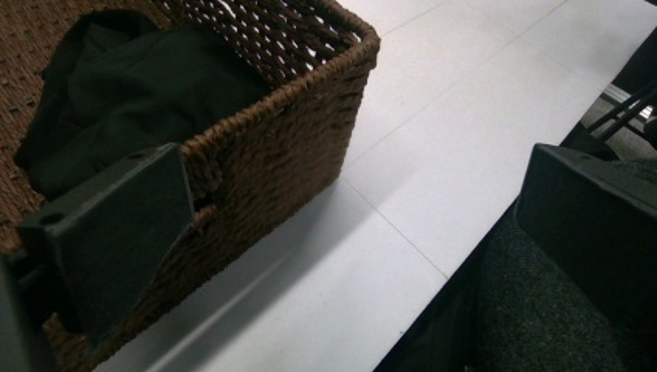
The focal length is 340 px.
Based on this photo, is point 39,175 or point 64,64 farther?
point 64,64

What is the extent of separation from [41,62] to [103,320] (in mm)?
297

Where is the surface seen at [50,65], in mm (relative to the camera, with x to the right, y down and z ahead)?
(-204, -88, 244)

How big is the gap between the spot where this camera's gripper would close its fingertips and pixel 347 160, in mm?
156

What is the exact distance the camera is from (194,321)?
187mm

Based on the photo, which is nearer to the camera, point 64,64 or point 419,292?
point 419,292

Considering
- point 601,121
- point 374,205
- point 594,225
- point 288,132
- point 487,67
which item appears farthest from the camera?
point 601,121

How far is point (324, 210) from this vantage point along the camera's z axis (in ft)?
0.777

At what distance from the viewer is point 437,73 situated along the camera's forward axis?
335 millimetres

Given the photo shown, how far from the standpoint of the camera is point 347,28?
0.512 ft

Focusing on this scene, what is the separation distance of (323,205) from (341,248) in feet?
0.111

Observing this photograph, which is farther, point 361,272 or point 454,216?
point 454,216

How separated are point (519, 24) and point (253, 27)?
1.162ft

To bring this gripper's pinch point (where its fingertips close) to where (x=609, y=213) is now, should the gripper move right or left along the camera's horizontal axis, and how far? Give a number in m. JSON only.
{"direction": "right", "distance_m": 0.049}

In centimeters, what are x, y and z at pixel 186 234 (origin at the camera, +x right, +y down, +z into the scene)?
(-6.2, 2.1, 14.6)

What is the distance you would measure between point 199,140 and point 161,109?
0.240ft

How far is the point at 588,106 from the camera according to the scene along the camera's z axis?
0.350 metres

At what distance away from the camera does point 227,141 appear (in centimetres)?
11.6

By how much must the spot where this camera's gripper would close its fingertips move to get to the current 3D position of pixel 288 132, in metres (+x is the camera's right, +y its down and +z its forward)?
(-0.022, -0.019, 0.040)

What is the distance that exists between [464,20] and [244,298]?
15.23 inches

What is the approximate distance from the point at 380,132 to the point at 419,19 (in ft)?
0.602

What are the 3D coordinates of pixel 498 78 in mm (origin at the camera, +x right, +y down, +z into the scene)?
(176, -112, 348)

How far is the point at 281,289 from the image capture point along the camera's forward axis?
20.4 cm

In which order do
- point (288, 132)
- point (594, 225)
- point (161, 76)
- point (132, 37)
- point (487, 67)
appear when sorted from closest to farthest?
point (594, 225), point (288, 132), point (161, 76), point (132, 37), point (487, 67)

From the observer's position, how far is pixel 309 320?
0.198m

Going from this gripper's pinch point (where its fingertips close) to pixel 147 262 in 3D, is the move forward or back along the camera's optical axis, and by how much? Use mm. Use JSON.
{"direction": "back", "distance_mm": 35}

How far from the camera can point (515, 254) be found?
0.245 meters
